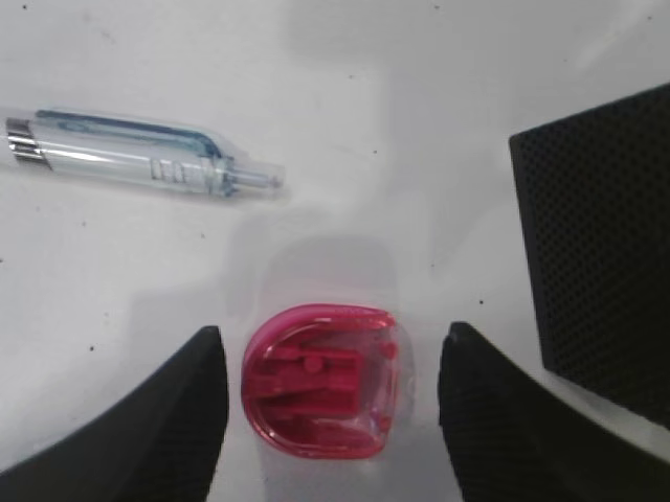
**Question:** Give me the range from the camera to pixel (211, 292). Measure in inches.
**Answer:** 5 in

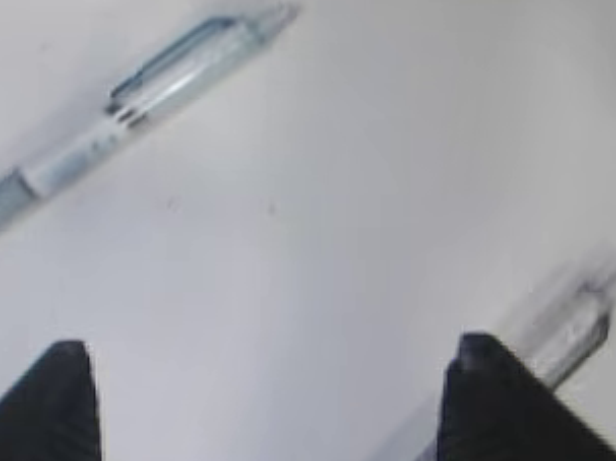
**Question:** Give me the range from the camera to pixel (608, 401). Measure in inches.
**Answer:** 12 in

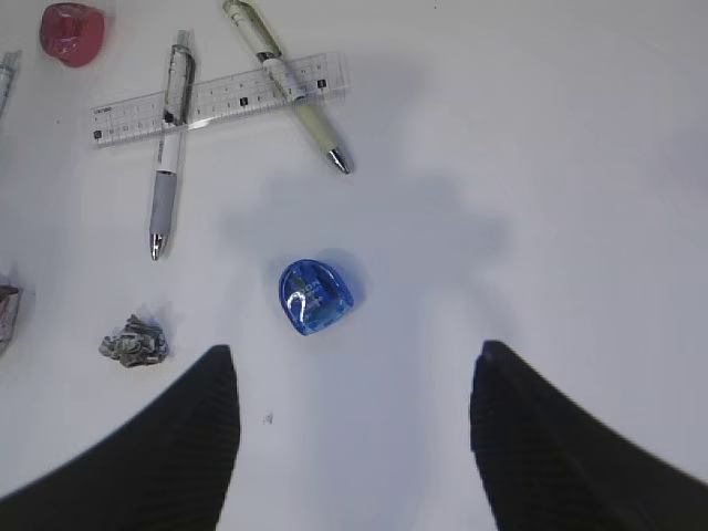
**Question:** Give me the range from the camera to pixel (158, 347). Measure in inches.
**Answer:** 13 in

